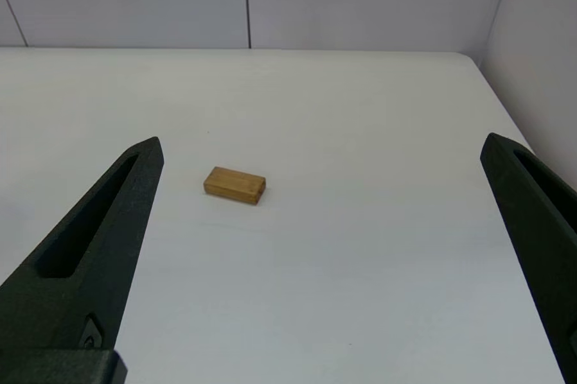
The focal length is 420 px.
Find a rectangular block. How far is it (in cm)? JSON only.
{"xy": [228, 183], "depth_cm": 40.7}
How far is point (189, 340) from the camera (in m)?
0.293
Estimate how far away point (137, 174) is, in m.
0.104
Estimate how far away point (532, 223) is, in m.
0.096
